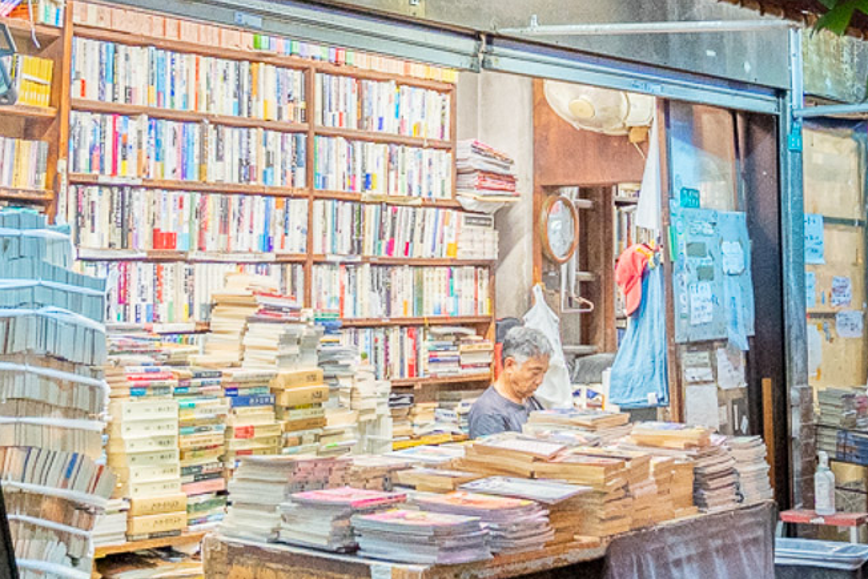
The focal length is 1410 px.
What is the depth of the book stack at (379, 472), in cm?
506.2
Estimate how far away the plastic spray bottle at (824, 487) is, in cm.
781.6
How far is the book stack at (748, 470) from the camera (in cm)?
578.5
